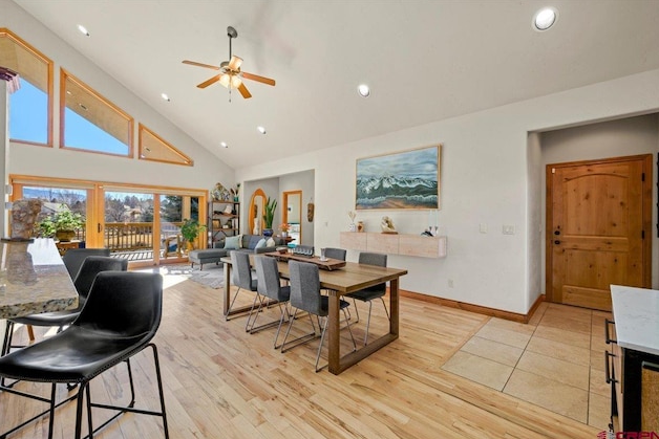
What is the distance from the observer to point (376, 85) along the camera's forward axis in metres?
3.93

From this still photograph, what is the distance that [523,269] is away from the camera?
136 inches

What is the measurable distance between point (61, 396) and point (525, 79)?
5.05 m

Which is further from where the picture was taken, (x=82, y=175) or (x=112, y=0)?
(x=82, y=175)

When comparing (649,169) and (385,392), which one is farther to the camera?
(649,169)

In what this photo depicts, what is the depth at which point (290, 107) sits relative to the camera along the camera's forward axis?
5011 millimetres

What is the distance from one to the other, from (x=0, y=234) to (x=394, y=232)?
4.44 meters

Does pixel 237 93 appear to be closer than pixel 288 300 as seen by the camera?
No

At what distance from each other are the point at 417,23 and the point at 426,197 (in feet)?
7.27

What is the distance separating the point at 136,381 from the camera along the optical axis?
7.17ft

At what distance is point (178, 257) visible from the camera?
297 inches

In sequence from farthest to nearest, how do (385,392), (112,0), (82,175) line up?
(82,175) → (112,0) → (385,392)

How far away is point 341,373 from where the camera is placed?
91.4 inches

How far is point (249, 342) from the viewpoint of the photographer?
288 centimetres

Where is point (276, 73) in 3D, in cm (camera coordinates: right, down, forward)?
(-81, -222, 438)

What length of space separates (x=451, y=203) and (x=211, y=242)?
6.38 meters

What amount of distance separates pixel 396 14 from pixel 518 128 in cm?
197

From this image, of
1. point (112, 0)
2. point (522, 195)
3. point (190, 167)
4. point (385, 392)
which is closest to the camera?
point (385, 392)

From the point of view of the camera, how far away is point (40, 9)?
511cm

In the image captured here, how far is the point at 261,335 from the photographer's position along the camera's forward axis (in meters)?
3.04

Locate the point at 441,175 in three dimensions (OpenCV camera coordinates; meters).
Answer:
(1.62, -0.64, 4.17)

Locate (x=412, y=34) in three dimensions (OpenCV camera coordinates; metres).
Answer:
(0.90, -2.00, 3.11)

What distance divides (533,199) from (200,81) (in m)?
5.64
